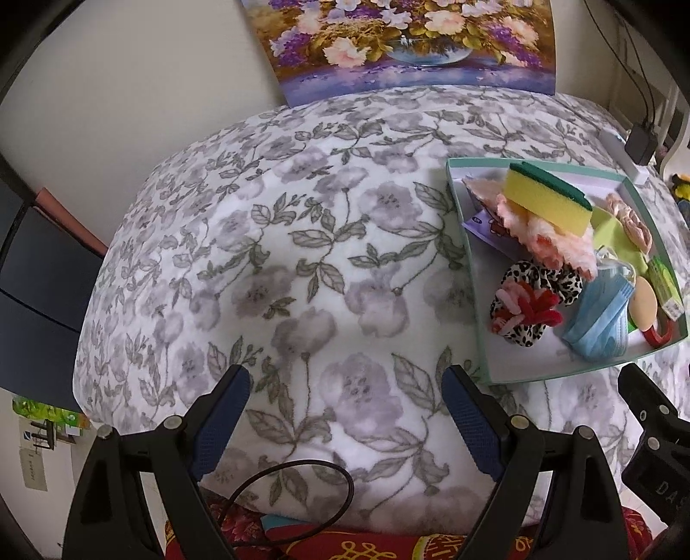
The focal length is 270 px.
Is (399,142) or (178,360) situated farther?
(399,142)

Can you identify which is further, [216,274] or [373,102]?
[373,102]

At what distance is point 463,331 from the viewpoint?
0.205 meters

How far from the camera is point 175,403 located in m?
0.251

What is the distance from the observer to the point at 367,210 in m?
0.282

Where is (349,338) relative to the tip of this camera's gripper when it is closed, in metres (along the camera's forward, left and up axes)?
(0.100, -0.005, -0.003)

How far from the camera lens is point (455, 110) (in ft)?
1.064

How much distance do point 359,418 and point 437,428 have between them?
6.3cm

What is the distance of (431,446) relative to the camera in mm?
175

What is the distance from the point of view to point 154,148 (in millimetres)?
564

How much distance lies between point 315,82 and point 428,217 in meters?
0.410

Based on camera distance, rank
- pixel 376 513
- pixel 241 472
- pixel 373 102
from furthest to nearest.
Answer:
pixel 373 102 > pixel 241 472 > pixel 376 513

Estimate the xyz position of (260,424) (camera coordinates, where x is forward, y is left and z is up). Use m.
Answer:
(0.217, 0.077, -0.120)

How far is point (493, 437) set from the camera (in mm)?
62

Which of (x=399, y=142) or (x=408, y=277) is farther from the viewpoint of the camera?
(x=399, y=142)

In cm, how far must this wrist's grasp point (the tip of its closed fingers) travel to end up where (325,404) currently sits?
10.0

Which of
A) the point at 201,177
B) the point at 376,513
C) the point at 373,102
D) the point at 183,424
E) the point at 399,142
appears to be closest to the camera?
the point at 183,424

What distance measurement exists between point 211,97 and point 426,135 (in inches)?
21.31

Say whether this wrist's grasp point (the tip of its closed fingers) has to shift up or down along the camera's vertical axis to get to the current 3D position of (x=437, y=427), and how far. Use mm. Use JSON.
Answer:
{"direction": "down", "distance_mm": 69}

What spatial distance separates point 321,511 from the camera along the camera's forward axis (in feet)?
0.556

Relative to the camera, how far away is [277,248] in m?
0.296

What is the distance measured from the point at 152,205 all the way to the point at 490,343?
683mm

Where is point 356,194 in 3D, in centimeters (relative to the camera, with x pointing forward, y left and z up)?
(29.7, -1.5, 12.0)

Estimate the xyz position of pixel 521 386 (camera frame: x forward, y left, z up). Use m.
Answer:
(0.172, -0.146, -0.074)

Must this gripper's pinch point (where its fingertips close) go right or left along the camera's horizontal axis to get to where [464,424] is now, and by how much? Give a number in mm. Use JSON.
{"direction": "right", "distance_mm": 45}

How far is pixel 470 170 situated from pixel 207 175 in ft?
1.507

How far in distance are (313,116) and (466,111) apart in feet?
0.910
